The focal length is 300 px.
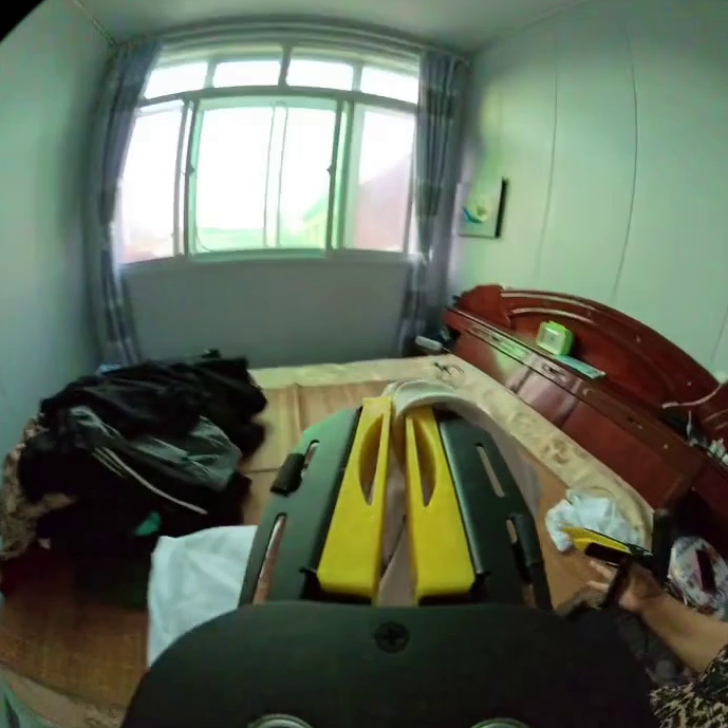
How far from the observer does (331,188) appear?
2.295 m

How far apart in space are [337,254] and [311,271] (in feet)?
0.854

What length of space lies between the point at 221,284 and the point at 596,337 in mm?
2531

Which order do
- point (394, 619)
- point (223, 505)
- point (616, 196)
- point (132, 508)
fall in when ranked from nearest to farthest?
point (394, 619)
point (132, 508)
point (223, 505)
point (616, 196)

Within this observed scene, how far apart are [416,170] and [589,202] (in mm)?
1493

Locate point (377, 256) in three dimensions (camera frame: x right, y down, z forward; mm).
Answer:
(107, -933, 2505)

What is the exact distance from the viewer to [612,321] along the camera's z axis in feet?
3.645

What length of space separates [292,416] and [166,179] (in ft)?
7.299

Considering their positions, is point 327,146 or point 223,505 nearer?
point 223,505

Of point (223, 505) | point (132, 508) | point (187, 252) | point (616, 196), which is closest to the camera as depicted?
point (132, 508)

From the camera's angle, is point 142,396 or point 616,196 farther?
point 616,196

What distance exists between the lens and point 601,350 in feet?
3.838

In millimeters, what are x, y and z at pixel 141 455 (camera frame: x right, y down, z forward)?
(-627, 229, 671)

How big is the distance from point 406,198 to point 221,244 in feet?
5.330

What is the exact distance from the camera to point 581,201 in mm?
1266

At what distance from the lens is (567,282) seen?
142.1 centimetres

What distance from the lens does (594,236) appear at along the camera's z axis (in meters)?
1.225

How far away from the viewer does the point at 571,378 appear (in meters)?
1.205

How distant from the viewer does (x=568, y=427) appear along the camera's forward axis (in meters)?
1.134

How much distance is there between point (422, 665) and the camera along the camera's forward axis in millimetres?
33

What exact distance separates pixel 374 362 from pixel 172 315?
66.15 inches

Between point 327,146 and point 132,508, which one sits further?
point 327,146

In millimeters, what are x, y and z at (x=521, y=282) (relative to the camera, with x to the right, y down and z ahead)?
(1036, -573, 1795)
